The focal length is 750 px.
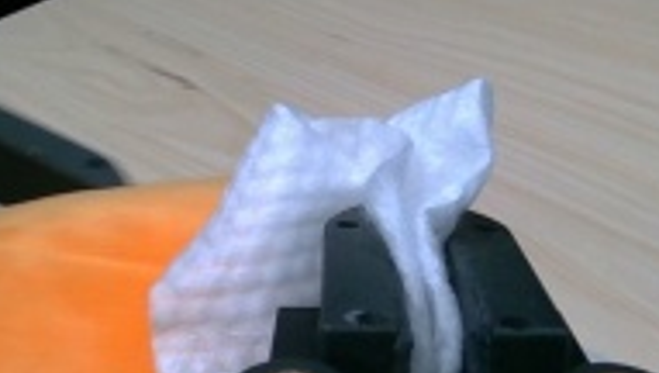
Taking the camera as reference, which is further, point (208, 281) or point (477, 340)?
point (208, 281)

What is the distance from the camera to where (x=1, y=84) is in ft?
1.41

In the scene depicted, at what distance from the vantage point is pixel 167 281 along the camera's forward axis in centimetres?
10.3

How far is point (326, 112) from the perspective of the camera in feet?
1.16

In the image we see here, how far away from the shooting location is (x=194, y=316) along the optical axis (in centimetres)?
10.0

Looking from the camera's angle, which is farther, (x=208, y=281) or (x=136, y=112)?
(x=136, y=112)

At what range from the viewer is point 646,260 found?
24.9 cm

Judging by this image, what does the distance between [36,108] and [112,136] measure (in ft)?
0.20

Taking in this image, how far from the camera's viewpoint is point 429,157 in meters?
0.10

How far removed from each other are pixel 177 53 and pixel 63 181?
284 millimetres

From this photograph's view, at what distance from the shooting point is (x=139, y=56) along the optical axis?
432mm

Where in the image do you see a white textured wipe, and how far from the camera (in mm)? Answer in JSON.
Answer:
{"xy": [263, 240], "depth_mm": 102}

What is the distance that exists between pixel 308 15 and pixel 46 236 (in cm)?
34.9

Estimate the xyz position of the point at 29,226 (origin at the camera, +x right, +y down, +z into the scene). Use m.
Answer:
(-0.048, 0.006, 0.119)

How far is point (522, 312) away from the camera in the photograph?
0.08 meters

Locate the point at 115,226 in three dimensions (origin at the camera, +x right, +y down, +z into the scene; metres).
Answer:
(-0.034, 0.006, 0.120)

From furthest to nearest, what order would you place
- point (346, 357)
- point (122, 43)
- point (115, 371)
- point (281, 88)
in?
point (122, 43) → point (281, 88) → point (115, 371) → point (346, 357)

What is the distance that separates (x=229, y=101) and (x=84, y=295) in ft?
0.90
